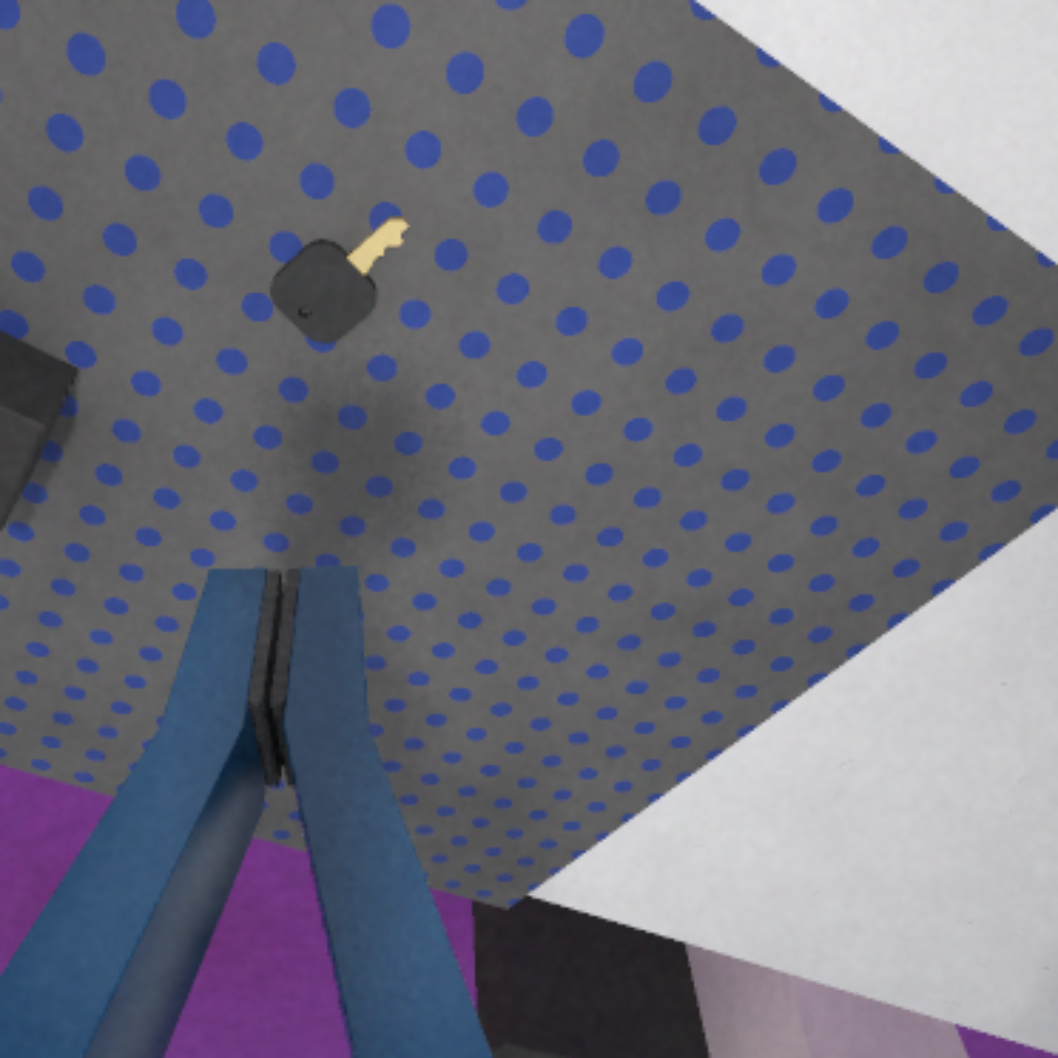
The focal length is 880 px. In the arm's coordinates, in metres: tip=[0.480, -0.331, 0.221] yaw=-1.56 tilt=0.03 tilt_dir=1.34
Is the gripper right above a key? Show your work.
Key: at (334, 282)
Going straight down, the gripper lands at: (352, 223)
Error right in the image ≈ -0.006 m
Error up in the image ≈ -0.017 m
Image right, in the arm's axes = (cos(yaw), sin(yaw)) = (cos(-1.56), sin(-1.56)) = (0.011, -1.000)
Image up, in the arm's axes = (-sin(yaw), cos(yaw)) = (1.000, 0.011)
Move = error right × image right + error up × image up = -0.006 × (0.011, -1.000) + (-0.017) × (1.000, 0.011) = (-0.017, 0.006) m
Goal = tip + move = (0.480, -0.331) + (-0.017, 0.006) = (0.463, -0.325) m
Length of the move = √((-0.017)² + 0.006²) = 0.018 m
Lined up (within 0.02 m)? 0.018 < 0.02, so yes
